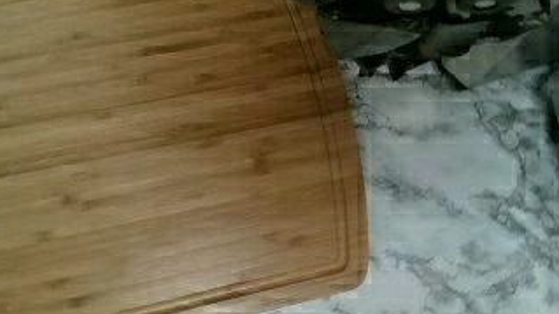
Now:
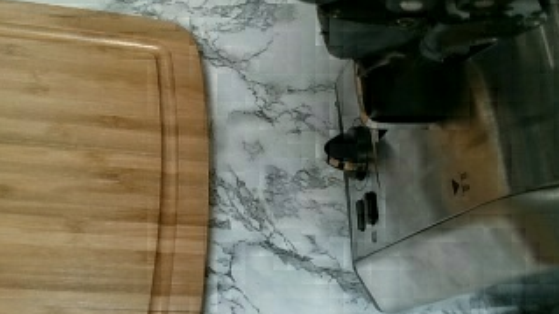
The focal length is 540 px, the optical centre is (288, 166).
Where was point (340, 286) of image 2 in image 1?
[432, 87]
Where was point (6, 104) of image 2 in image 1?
[186, 22]
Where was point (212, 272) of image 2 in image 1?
[349, 98]
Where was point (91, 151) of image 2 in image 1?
[251, 38]
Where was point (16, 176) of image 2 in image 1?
[212, 66]
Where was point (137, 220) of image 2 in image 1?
[295, 73]
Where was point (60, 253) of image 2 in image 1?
[257, 105]
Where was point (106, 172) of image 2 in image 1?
[264, 49]
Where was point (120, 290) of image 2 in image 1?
[300, 117]
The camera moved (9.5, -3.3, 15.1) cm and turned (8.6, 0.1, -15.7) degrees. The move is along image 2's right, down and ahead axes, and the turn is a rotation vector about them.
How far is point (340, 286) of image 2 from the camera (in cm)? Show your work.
Match in image 1: (432, 87)
Lens distortion: small
Corrected for the turn = (432, 87) rotated by (-8.6, -0.1, 15.7) degrees = (435, 209)
Shift in x = 435 − 340 = 95 px
Pixels from centre = 435 − 288 = 147 px
Depth = (focal length × move right − pixels from centre × move ahead) / shift = (540 × 9.5 − 147 × 15.1) / 95 = (5130 − 2219.7) / 95 = 2910.3 / 95 = 30.6 cm
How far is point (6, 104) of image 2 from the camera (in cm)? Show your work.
Match in image 1: (186, 22)
Lens distortion: small
Corrected for the turn = (186, 22) rotated by (-8.6, -0.1, 15.7) degrees = (219, 84)
Shift in x = 219 − 6 = 213 px
Pixels from centre = 219 − 288 = -69 px
Depth = (focal length × move right − pixels from centre × move ahead) / shift = (540 × 9.5 − (-69) × 15.1) / 213 = (5130 − (-1041.9)) / 213 = 6171.9 / 213 = 29.0 cm
